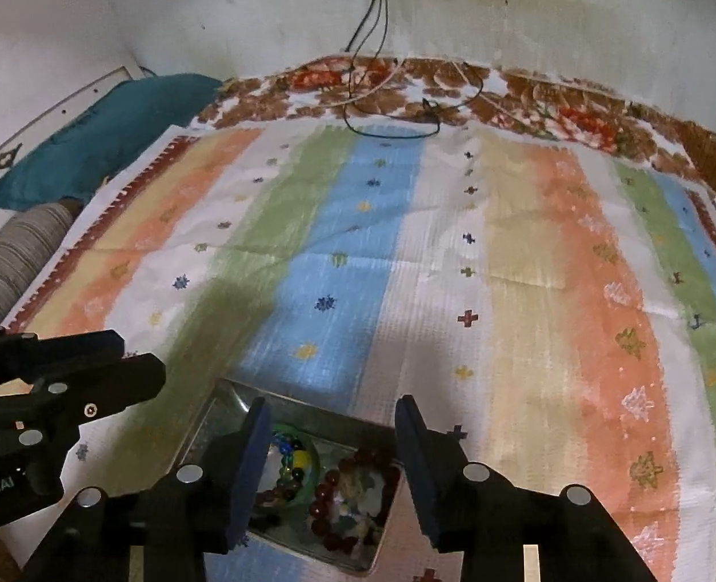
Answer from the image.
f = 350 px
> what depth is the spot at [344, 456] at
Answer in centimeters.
Maybe 23.8 cm.
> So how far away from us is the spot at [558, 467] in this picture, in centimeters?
I'd say 21.6 cm.
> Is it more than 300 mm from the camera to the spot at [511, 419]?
No
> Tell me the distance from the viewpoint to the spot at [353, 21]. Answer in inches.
The camera is 29.2 in from the spot at [353, 21].
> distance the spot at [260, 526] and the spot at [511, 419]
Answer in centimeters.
Looks like 20.9 cm.
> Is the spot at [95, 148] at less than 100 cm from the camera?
Yes
